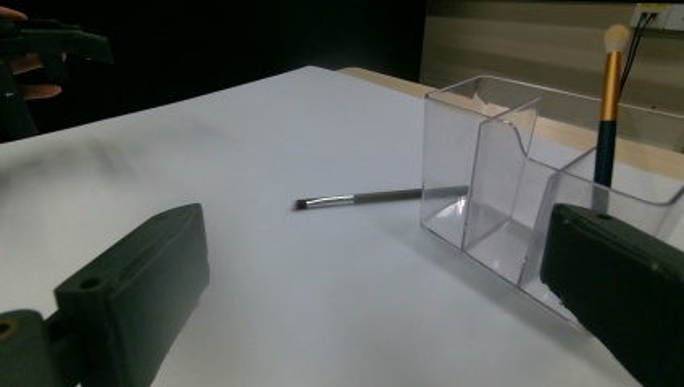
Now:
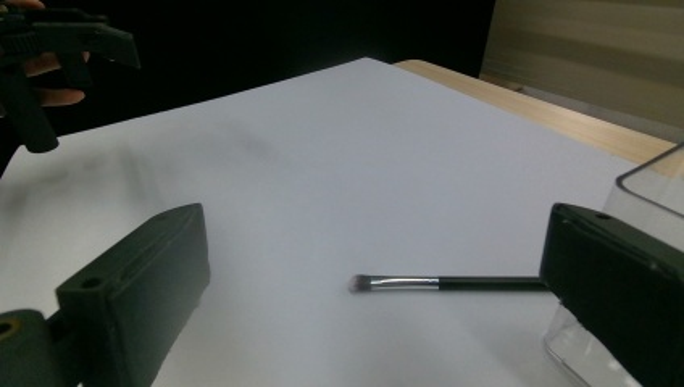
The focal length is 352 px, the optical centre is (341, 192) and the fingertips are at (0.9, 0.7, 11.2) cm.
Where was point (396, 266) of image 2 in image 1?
[325, 194]
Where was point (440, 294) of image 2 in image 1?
[356, 205]
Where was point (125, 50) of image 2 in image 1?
[100, 50]
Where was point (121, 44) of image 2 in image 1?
[97, 45]
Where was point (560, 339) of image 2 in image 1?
[430, 219]
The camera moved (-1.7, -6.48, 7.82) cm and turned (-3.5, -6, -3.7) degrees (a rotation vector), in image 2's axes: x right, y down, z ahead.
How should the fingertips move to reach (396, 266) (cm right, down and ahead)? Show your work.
Same point in image 1: (325, 194)
Lens distortion: small
Without the rotation = (325, 194) rotated by (3.5, 6, 3.7) degrees = (362, 173)
Disparity in y = 173 − 266 = -93 px
Pixels from centre = 173 − 192 = -19 px
Depth = (focal length × move down − pixels from centre × move ahead) / disparity = (352 × (-6.48) − (-19) × 7.82) / (-93) = (-2280.96 − (-148.58)) / (-93) = -2132.38 / (-93) = 22.9 cm
Right of the camera = (x − centre x) × depth / focal length = (396 − 341) × 22.9 / 352 = 3.6 cm
Down from the camera = (y − centre y) × depth / focal length = (266 − 192) × 22.9 / 352 = 4.8 cm
From the fingertips = (right, down, depth) − fingertips = (3.6, 4.8, 22.9) − (0.9, 0.7, 11.2) = (2.7, 4.1, 11.7) cm
If I closed now, would that point be between the fingertips? no
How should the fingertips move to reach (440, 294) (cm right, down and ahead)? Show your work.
Same point in image 1: (356, 205)
Lens distortion: small
Without the rotation = (356, 205) rotated by (3.5, 6, 3.7) degrees = (393, 186)
Disparity in y = 186 − 294 = -108 px
Pixels from centre = 186 − 192 = -6 px
Depth = (focal length × move down − pixels from centre × move ahead) / disparity = (352 × (-6.48) − (-6) × 7.82) / (-108) = (-2280.96 − (-46.92)) / (-108) = -2234.04 / (-108) = 20.7 cm
Right of the camera = (x − centre x) × depth / focal length = (440 − 341) × 20.7 / 352 = 5.8 cm
Down from the camera = (y − centre y) × depth / focal length = (294 − 192) × 20.7 / 352 = 6.0 cm
From the fingertips = (right, down, depth) − fingertips = (5.8, 6.0, 20.7) − (0.9, 0.7, 11.2) = (4.9, 5.3, 9.5) cm
If I closed now, would that point be between the fingertips? no
